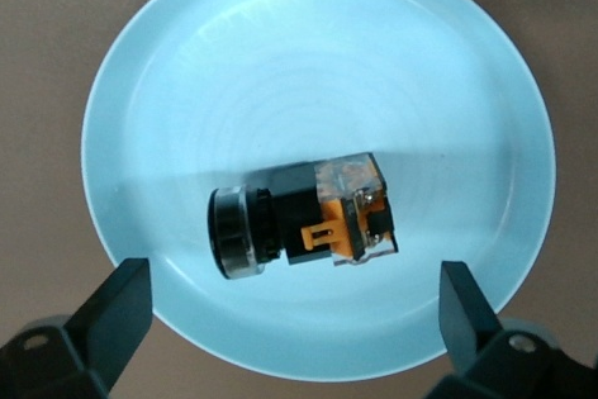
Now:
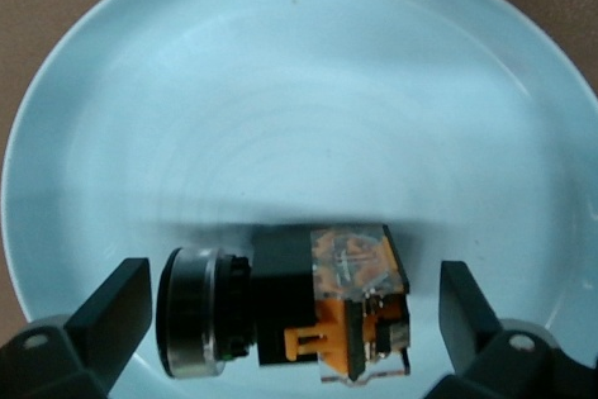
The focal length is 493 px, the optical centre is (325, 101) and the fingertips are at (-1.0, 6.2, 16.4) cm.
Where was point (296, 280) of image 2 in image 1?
[304, 193]
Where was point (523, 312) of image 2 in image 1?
[486, 206]
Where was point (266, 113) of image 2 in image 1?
[269, 80]
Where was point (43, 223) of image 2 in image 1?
[115, 189]
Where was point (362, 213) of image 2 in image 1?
[352, 145]
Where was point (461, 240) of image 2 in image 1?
[429, 154]
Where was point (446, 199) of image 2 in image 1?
[414, 127]
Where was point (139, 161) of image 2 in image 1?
[179, 132]
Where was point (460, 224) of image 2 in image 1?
[427, 144]
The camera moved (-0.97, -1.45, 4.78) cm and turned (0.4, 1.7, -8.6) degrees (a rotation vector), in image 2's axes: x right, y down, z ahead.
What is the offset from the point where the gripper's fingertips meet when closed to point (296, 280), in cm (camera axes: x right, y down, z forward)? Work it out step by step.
Match in image 1: (304, 193)
Lens distortion: small
Corrected for the turn = (304, 193) rotated by (-0.4, -1.7, 8.6) degrees = (276, 191)
Disparity in y = 191 - 280 = -89 px
Pixels from centre = 191 - 101 = 90 px
Depth = (focal length · move down - pixels from centre · move ahead) / disparity = (493 · (-1.45) - 90 · 4.78) / (-89) = (-714.85 - 430.2) / (-89) = -1145.05 / (-89) = 12.9 cm
Right of the camera = (x - centre x) · depth / focal length = (296 - 325) · 12.9 / 493 = -0.8 cm
Down from the camera = (y - centre y) · depth / focal length = (280 - 101) · 12.9 / 493 = 4.7 cm
From the fingertips = (right, down, depth) - fingertips = (-0.8, 4.7, 12.9) - (-1.0, 6.2, 16.4) = (0.2, -1.5, -3.5) cm
Between the fingers? no
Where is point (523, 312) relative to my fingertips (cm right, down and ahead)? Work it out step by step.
Match in image 1: (486, 206)
Lens distortion: small
Corrected for the turn = (486, 206) rotated by (-0.4, -1.7, 8.6) degrees = (453, 230)
Disparity in y = 230 - 312 = -82 px
Pixels from centre = 230 - 101 = 129 px
Depth = (focal length · move down - pixels from centre · move ahead) / disparity = (493 · (-1.45) - 129 · 4.78) / (-82) = (-714.85 - 616.62) / (-82) = -1331.47 / (-82) = 16.2 cm
Right of the camera = (x - centre x) · depth / focal length = (523 - 325) · 16.2 / 493 = 6.5 cm
Down from the camera = (y - centre y) · depth / focal length = (312 - 101) · 16.2 / 493 = 6.9 cm
From the fingertips = (right, down, depth) - fingertips = (6.5, 6.9, 16.2) - (-1.0, 6.2, 16.4) = (7.5, 0.7, -0.2) cm
Between the fingers? no
